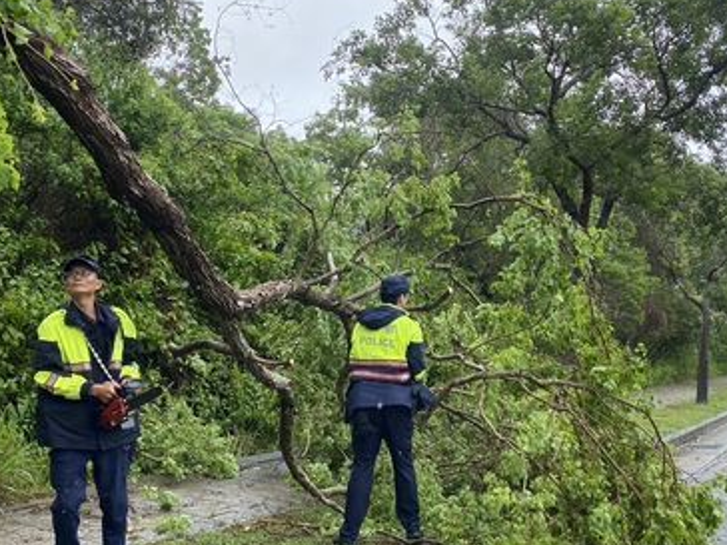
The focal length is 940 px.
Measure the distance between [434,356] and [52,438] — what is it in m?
3.58

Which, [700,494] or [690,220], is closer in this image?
[700,494]

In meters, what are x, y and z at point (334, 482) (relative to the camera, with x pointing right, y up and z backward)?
(-0.24, -1.75, -7.88)

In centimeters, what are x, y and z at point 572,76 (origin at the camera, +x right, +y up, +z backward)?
(360, 338, -1619)

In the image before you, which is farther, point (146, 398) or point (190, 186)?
point (190, 186)

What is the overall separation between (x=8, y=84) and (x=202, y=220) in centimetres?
277

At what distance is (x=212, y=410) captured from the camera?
406 inches

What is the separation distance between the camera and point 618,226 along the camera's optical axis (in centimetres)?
2289

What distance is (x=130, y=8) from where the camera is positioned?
36.3 feet

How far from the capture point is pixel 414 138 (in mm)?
8661

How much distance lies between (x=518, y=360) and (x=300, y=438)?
2155 mm

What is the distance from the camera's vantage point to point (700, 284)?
2757 centimetres

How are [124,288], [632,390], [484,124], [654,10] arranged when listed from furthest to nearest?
[484,124]
[654,10]
[124,288]
[632,390]

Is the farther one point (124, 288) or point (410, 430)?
point (124, 288)

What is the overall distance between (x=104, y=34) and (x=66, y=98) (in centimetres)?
588

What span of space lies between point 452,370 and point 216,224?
13.1ft

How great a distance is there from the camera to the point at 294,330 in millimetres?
9230

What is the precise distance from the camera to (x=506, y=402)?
24.3 ft

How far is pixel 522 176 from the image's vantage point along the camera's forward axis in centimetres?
824

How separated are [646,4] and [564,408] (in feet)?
33.3

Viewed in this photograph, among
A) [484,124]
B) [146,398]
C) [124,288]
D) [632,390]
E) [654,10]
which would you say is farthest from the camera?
[484,124]

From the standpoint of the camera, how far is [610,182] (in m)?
16.5

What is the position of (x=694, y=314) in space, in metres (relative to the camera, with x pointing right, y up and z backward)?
(11.73, -1.49, -33.44)
